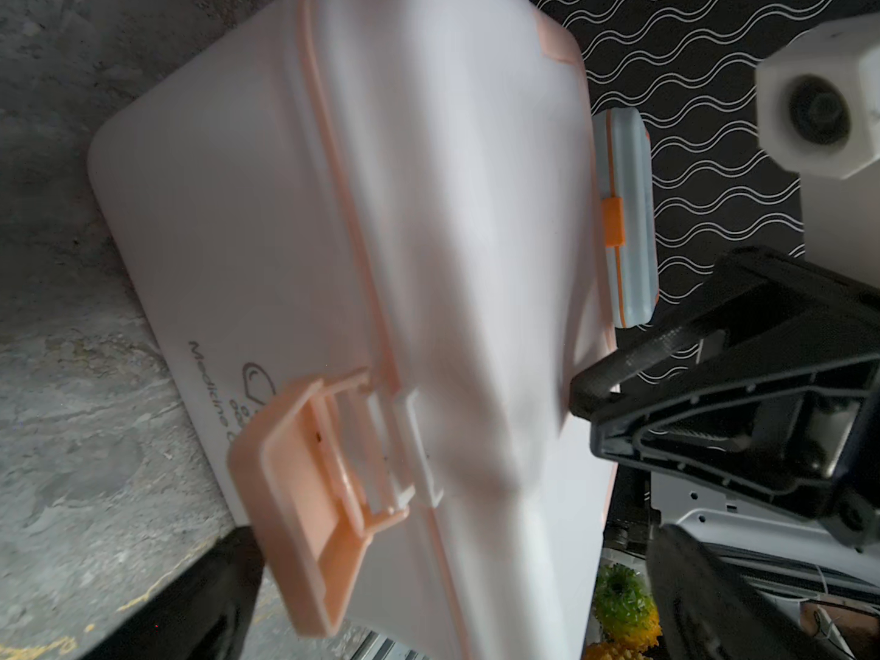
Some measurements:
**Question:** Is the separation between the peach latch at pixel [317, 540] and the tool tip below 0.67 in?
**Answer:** No

